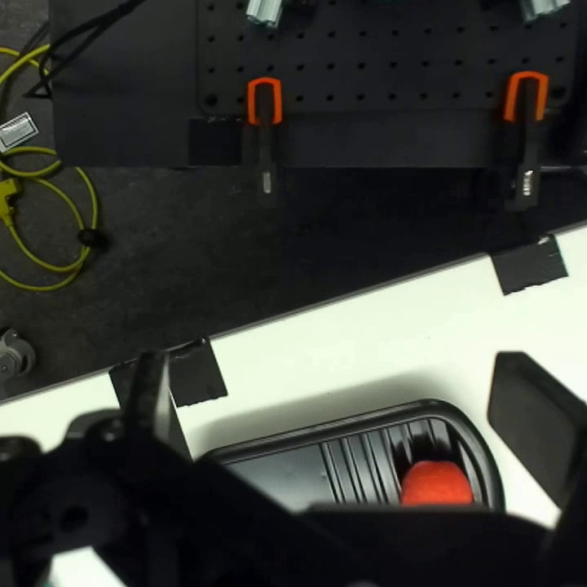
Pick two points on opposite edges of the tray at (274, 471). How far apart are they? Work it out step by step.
Physical size: about 23.0 cm
Opposite edges: (205, 452), (492, 456)
Apparent size = sqrt((492 - 205)^2 + (456 - 452)^2) = 287 px
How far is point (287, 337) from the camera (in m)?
0.518
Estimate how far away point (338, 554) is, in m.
0.076
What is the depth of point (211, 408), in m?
0.543
